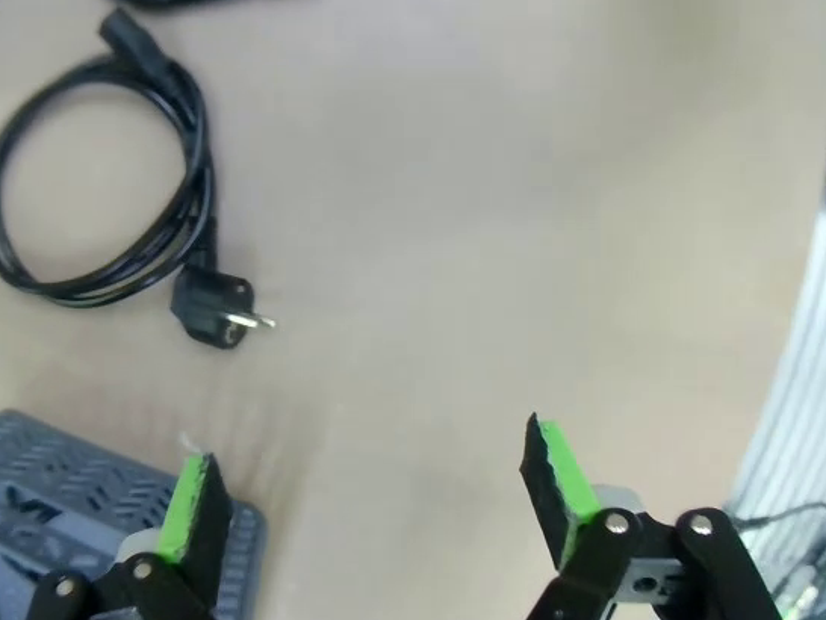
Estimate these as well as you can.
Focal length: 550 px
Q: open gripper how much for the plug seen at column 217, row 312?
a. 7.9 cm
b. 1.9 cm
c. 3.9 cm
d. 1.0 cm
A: c.
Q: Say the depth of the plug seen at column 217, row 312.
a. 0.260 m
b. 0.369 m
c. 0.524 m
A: a.
